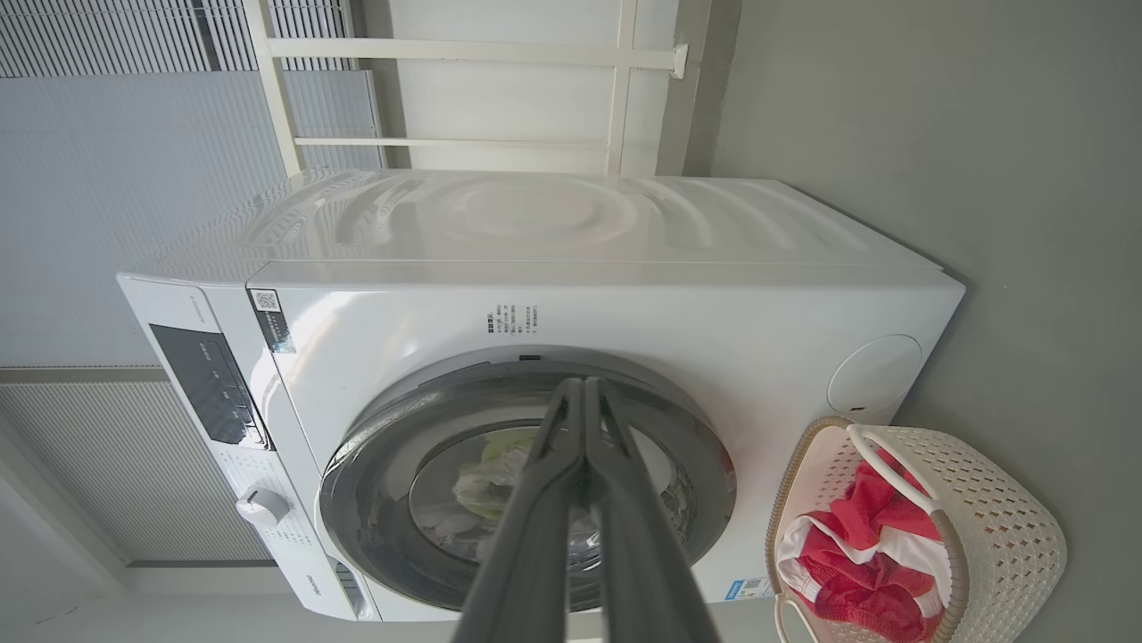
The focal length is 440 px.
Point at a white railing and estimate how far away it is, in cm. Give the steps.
Location: (620, 56)
Endpoints: (263, 87), (628, 87)
Size in the image = 628 - 263 = 365 px
Physical size ≈ 75.1 cm
Distance from the camera = focal length · physical size / size in the image = 440 · 75.1 / 365 = 90.5 cm
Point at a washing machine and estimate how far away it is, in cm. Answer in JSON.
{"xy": [375, 315], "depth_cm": 37.2}
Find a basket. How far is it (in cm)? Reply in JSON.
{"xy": [1001, 534], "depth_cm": 31.4}
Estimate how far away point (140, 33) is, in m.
0.847
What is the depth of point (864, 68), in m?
0.532
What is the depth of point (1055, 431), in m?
0.331
